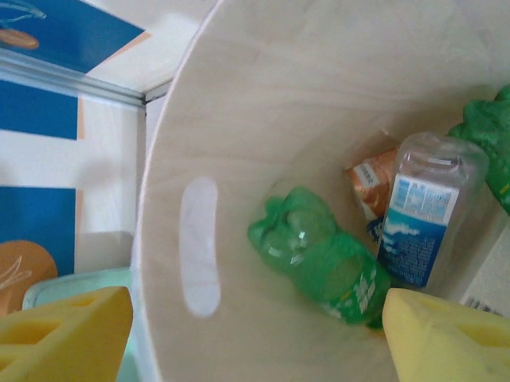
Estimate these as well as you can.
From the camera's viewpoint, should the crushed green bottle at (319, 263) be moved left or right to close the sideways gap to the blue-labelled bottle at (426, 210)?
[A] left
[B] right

B

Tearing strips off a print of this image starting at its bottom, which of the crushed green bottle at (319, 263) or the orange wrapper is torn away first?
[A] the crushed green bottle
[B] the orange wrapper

A

